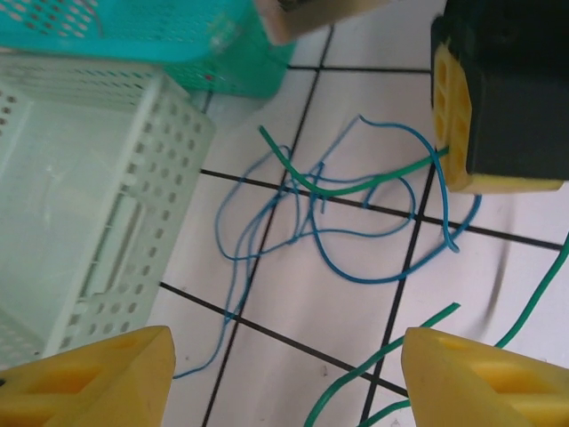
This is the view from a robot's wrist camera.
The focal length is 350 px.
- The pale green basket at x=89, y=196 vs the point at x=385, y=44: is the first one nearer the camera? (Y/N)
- N
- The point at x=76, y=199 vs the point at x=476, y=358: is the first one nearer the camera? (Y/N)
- N
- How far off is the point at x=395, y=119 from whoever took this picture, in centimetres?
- ~23.7 cm
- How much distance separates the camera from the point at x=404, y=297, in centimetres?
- ~20.8 cm
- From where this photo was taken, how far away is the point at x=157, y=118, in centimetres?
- ~23.6 cm
